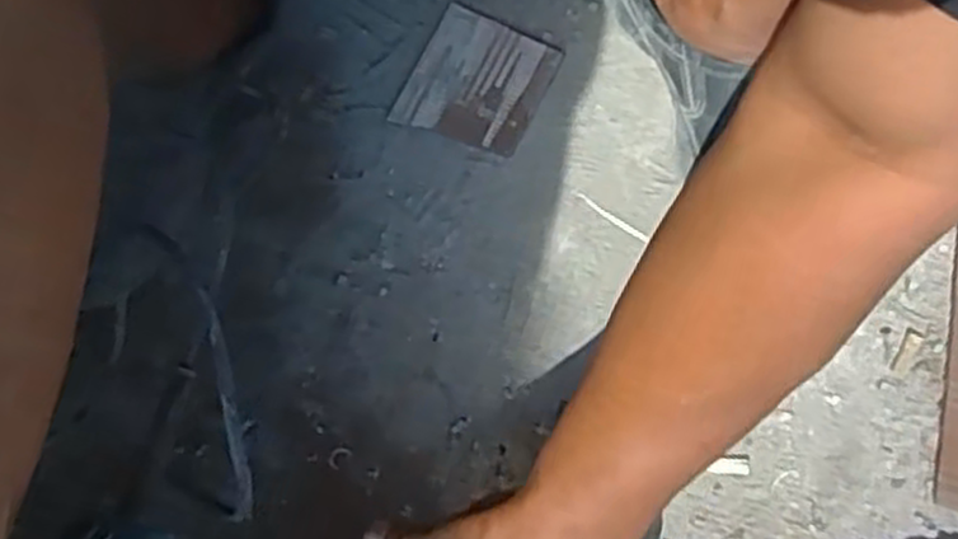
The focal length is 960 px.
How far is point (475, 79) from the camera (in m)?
0.681
